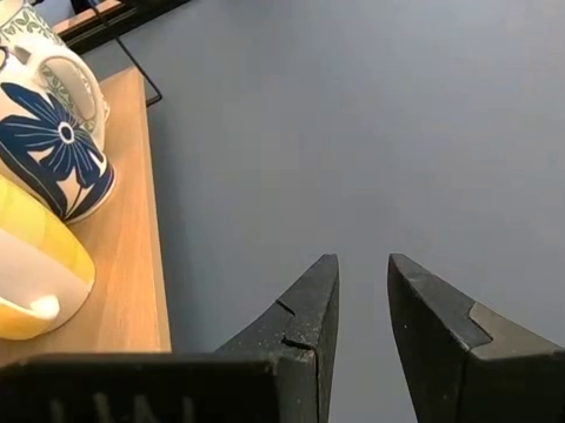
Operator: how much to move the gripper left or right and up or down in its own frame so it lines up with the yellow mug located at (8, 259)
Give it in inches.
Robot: Left: 7.2 inches; down: 1.5 inches
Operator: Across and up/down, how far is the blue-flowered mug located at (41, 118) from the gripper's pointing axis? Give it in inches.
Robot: Left: 7.9 inches; up: 1.1 inches
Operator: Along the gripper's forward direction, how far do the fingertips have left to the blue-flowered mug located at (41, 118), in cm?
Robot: 15.3 centimetres
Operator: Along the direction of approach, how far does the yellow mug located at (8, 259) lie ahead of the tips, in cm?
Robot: 8.3 centimetres
